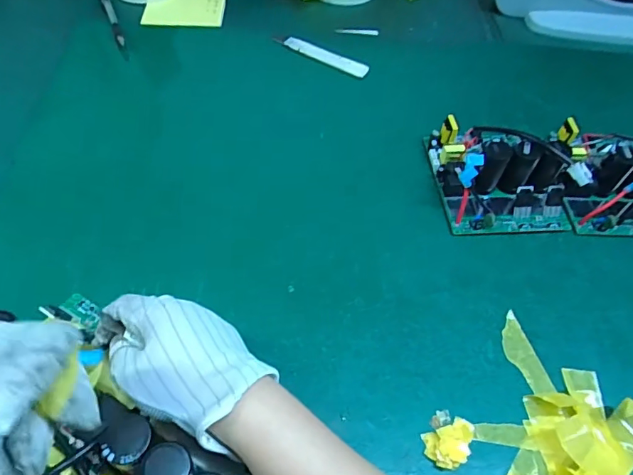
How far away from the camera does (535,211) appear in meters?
0.478

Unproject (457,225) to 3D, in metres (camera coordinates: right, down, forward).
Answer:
(0.138, -0.012, 0.464)

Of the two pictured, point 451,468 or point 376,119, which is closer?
point 451,468

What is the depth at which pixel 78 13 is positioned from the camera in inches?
25.54

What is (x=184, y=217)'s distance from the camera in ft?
1.530

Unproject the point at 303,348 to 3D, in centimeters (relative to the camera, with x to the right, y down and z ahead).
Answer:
(-1.1, 9.0, 38.5)

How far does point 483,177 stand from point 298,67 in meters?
0.285

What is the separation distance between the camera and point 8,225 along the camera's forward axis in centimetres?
43.1

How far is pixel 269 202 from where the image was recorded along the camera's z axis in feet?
1.619

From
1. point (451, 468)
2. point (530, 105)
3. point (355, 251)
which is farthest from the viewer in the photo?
point (530, 105)

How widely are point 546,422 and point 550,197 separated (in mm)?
223

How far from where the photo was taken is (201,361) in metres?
0.284

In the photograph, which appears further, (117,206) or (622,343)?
(117,206)

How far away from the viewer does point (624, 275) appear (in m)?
0.451

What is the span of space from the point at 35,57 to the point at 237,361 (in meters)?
0.520

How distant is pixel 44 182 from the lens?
469 millimetres

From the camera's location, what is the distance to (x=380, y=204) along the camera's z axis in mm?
488

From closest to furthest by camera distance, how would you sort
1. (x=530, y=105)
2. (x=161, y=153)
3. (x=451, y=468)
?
(x=451, y=468) → (x=161, y=153) → (x=530, y=105)

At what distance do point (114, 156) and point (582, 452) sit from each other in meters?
0.503

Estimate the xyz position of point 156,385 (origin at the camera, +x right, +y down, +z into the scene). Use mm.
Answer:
(-95, 87, 281)

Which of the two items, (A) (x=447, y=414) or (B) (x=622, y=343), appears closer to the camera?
(A) (x=447, y=414)

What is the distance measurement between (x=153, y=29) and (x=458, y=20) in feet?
1.467

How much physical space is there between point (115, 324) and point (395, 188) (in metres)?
0.306
